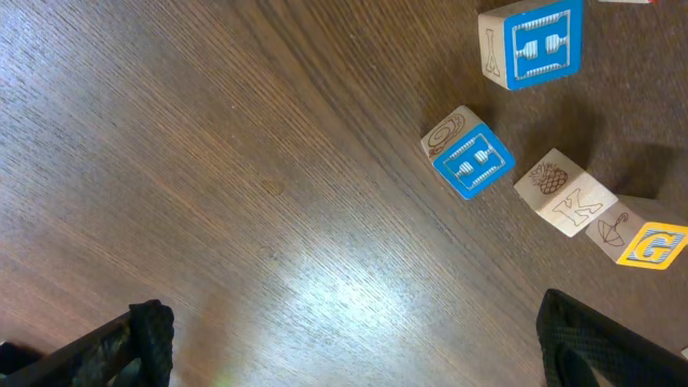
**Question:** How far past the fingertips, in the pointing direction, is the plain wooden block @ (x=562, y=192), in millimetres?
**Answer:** 86 mm

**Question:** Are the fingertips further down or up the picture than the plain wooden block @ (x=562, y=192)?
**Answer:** down

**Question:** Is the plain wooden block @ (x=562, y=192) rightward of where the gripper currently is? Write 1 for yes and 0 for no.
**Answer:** 1

